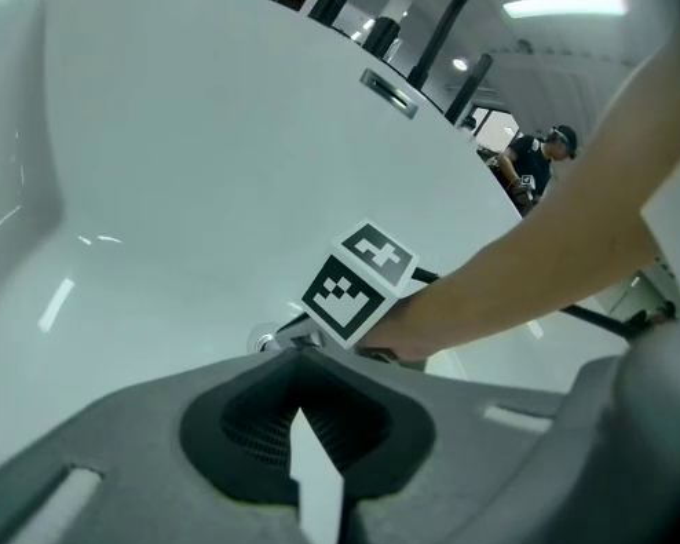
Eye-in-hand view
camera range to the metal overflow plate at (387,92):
11 inches
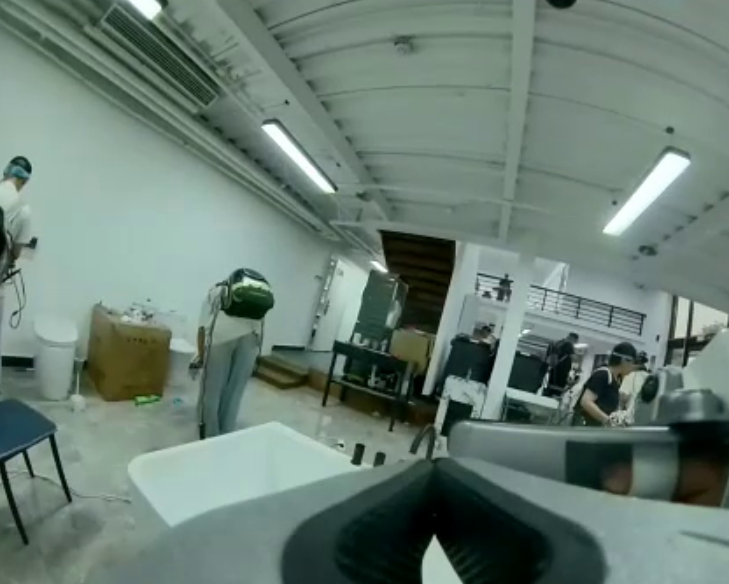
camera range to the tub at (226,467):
36 inches
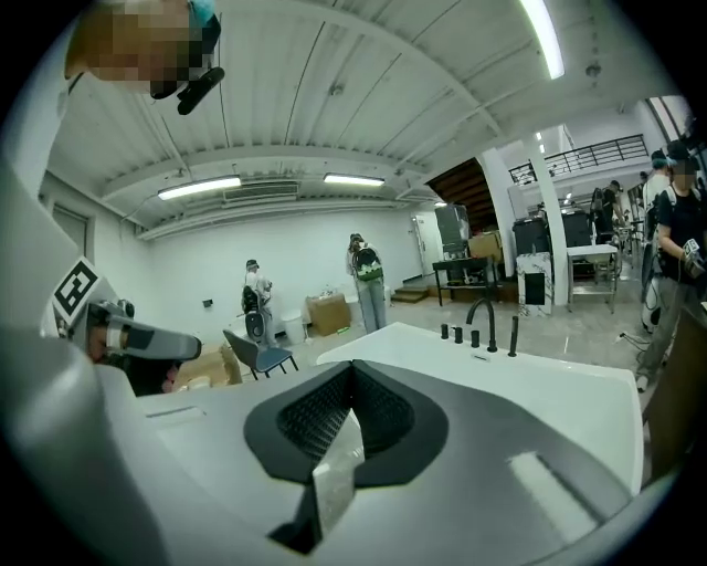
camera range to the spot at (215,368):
42 inches
